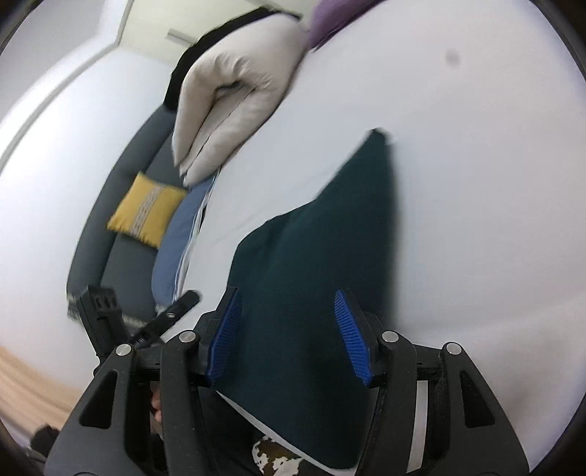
Is the spot at (137, 375) further back in the scene than the grey sofa at (102, 223)?
A: Yes
B: No
B
The spot at (286, 369) closer than the spot at (388, 416)?
A: Yes
B: No
B
What's the distance between the grey sofa at (102, 223) and the spot at (399, 316)?
A: 41.4 centimeters
B: 191.0 centimeters
C: 88.9 centimeters
D: 19.3 centimeters
B
